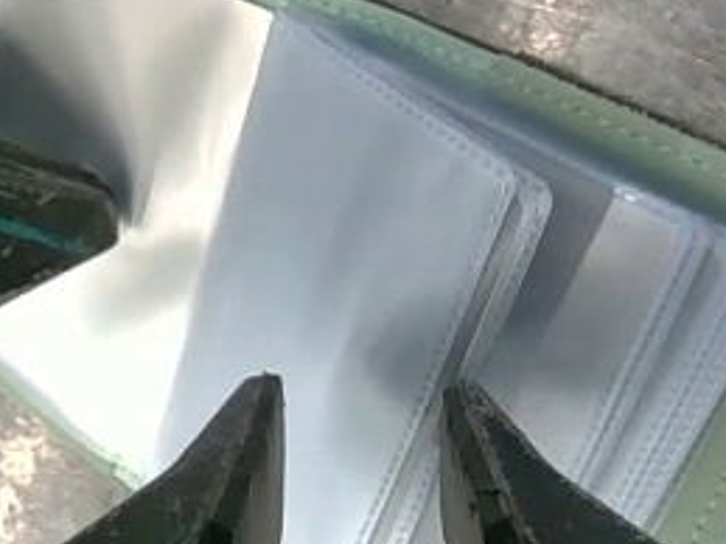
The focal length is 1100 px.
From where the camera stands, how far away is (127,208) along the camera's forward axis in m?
0.20

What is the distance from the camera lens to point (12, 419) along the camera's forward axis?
9.14 inches

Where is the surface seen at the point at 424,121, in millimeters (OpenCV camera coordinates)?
(8, -20, 150)

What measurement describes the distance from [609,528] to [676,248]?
2.42 inches

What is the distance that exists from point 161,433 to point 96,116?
59mm

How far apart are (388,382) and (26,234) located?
6.8cm

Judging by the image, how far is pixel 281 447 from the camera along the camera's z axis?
142 millimetres

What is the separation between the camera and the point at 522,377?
0.16 meters

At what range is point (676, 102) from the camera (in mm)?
152

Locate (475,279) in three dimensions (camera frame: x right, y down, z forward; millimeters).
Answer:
(15, 1, 147)

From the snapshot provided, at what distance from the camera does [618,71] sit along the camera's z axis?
0.507 feet

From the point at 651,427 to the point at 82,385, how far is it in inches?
4.57

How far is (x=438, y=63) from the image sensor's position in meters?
0.16

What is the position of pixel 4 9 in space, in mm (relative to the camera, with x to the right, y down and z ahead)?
(-67, -49, 206)

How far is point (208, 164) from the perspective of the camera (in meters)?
0.19

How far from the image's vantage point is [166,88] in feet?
0.63

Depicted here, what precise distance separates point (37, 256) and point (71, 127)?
31 millimetres

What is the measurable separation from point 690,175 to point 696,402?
3.2 cm
